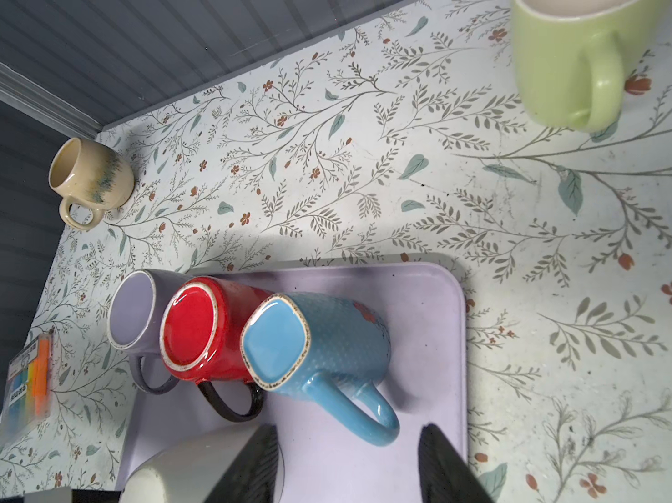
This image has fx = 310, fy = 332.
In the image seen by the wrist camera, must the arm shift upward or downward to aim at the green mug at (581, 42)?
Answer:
Up
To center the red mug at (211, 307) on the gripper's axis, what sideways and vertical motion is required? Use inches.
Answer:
Left by 4.3 in; down by 2.1 in
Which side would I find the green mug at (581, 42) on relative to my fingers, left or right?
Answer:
Right
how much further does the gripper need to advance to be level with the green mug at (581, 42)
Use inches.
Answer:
5.5 in
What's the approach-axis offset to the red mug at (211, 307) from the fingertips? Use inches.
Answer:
5.8 in
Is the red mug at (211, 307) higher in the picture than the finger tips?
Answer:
Yes
